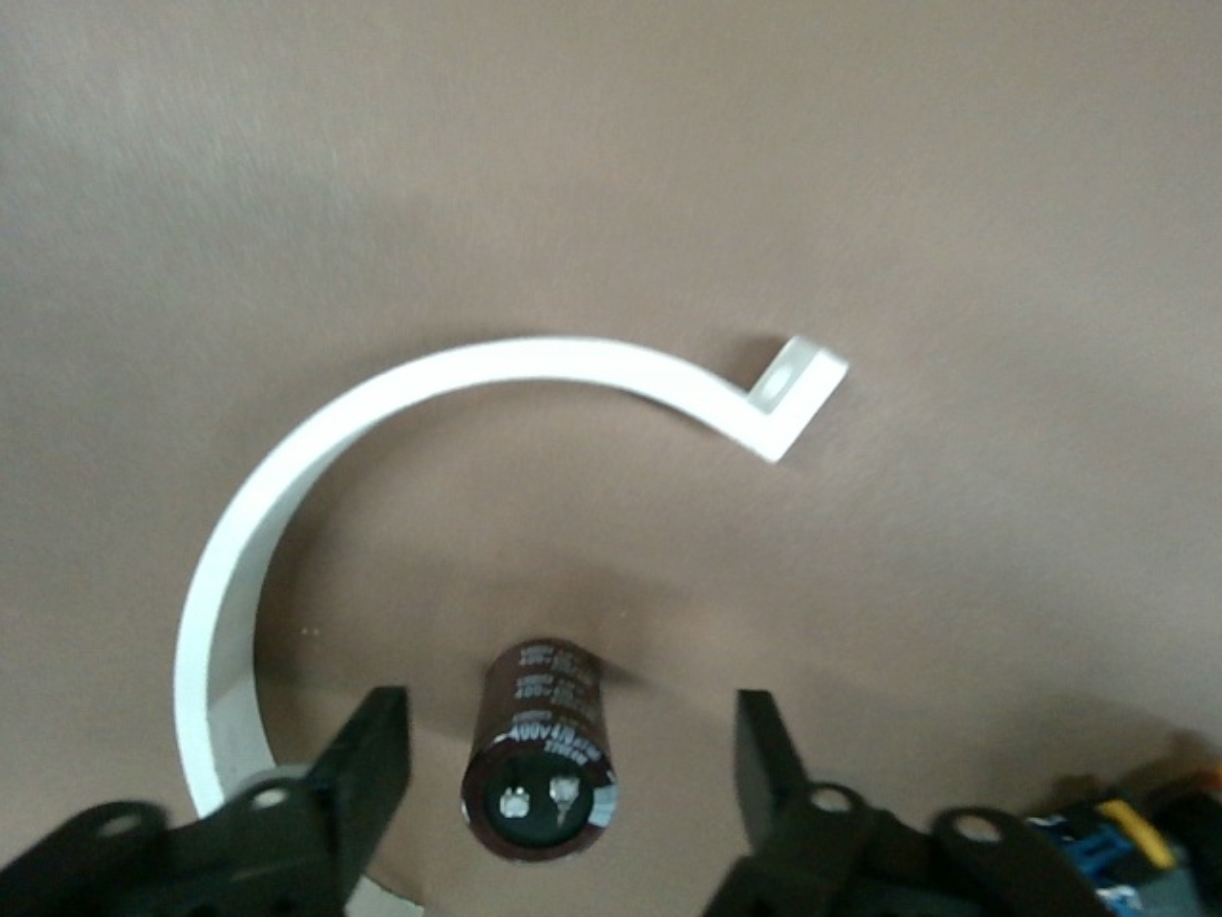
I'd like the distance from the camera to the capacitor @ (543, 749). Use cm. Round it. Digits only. 14
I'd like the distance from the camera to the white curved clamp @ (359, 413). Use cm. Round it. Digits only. 15
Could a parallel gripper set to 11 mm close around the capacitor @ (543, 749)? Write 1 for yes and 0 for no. 0
